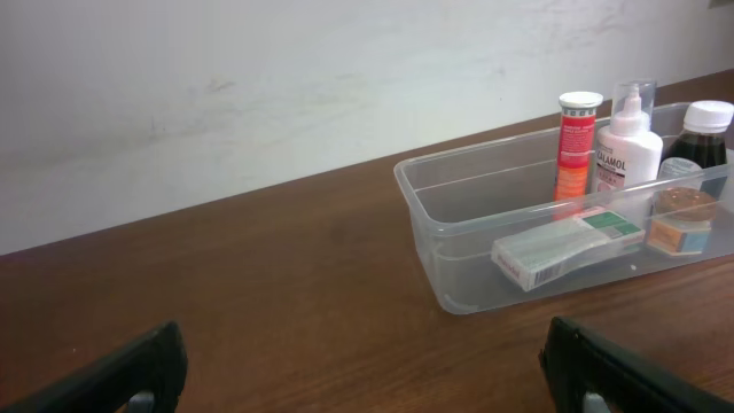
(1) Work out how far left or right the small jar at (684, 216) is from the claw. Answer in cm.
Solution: right: 25.6 centimetres
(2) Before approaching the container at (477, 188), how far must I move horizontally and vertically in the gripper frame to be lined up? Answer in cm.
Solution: right: 11.7 centimetres, down: 8.5 centimetres
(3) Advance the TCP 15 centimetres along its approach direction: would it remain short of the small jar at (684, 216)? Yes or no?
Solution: yes
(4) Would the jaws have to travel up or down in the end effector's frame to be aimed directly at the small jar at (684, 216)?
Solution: down
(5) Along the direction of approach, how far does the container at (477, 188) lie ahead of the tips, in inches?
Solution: approximately 11.6 inches
